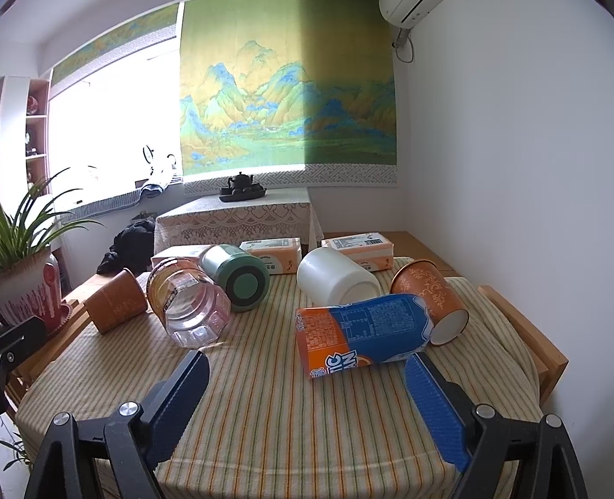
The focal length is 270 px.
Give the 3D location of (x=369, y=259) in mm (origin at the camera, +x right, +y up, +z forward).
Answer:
(104, -15, 441)

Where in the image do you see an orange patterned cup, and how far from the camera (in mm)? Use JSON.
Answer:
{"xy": [433, 299], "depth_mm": 258}

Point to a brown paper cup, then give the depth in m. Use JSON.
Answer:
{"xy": [114, 302], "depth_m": 0.293}

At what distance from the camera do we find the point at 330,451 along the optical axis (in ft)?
0.515

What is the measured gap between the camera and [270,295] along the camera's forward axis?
1.297 ft

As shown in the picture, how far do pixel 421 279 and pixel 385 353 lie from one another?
4.13 inches

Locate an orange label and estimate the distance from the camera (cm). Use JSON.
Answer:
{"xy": [169, 278], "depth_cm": 27.4}

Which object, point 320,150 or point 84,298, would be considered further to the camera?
point 320,150

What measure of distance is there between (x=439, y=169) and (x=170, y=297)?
1497 mm

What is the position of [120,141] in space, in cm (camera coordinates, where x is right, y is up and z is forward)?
(-155.4, 95.9, 173.3)

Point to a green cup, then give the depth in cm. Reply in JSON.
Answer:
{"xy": [239, 278], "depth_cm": 33.5}

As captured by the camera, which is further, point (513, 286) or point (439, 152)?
point (439, 152)

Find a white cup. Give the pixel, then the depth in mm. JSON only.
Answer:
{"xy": [338, 280], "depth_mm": 291}

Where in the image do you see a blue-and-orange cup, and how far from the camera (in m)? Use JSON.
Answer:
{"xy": [362, 332], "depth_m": 0.218}

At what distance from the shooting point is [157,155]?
2.297m

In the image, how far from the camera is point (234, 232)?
3.736 ft

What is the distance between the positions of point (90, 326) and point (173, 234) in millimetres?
896

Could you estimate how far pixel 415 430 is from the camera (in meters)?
0.166

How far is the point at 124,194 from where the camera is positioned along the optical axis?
1724 millimetres

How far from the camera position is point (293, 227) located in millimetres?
1135

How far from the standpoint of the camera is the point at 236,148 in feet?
5.561

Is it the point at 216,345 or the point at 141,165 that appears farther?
the point at 141,165

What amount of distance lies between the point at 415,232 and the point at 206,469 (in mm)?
1821
